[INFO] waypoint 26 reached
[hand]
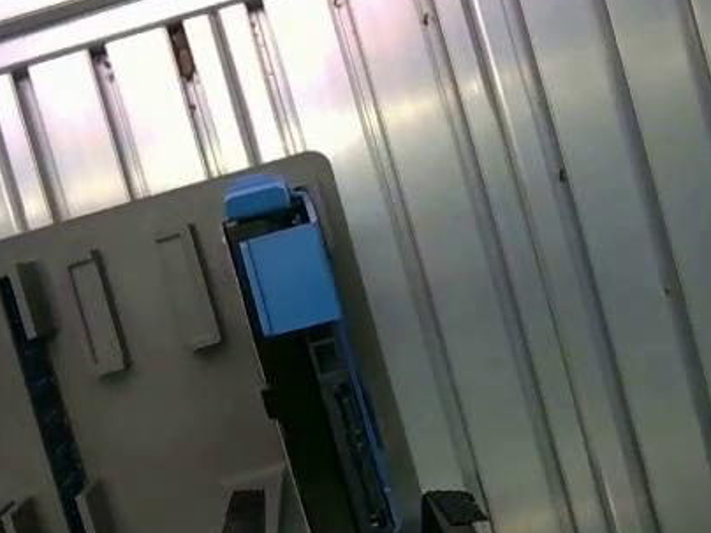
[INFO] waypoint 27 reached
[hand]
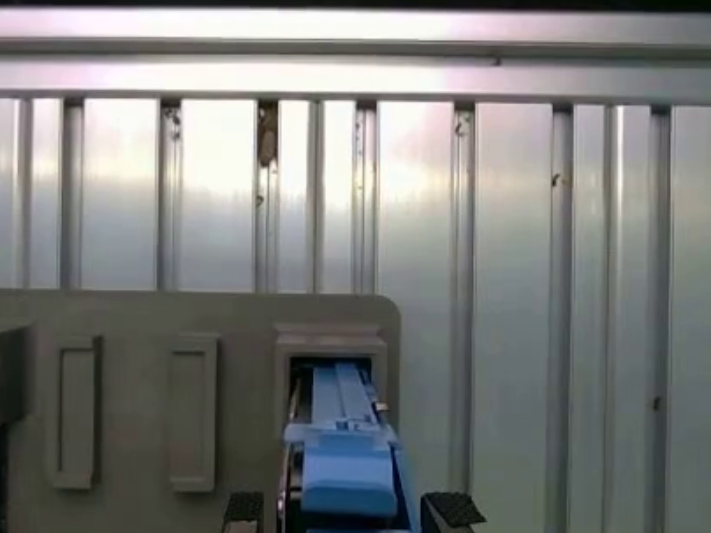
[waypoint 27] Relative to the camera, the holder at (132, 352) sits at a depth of 11 in.
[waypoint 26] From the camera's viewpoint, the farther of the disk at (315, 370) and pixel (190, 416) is pixel (190, 416).
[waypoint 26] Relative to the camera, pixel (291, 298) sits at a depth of 7 in.
